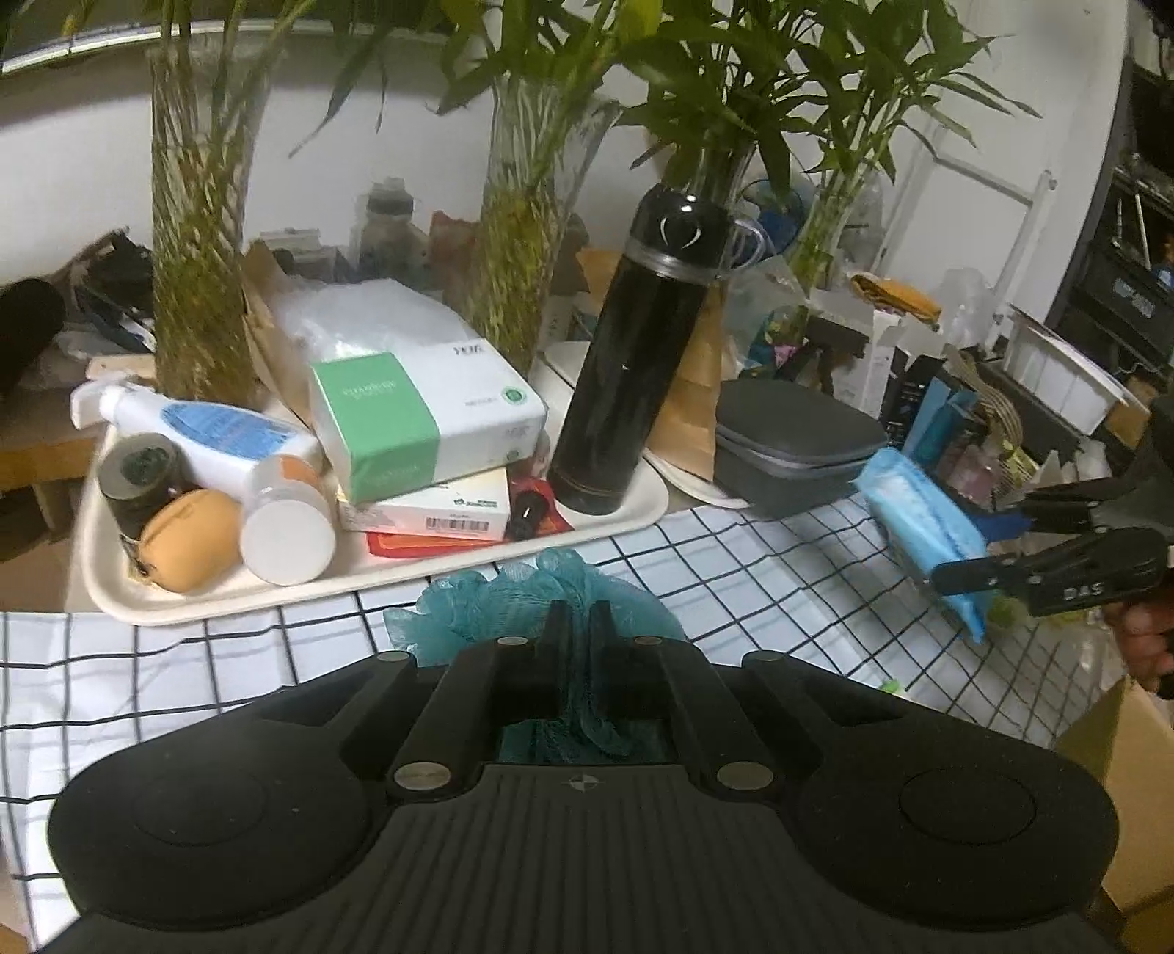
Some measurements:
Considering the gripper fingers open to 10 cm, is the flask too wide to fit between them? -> No.
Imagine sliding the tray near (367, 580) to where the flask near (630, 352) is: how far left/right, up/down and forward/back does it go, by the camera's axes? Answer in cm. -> 15.3 cm to the right, 14.0 cm up, 5.7 cm forward.
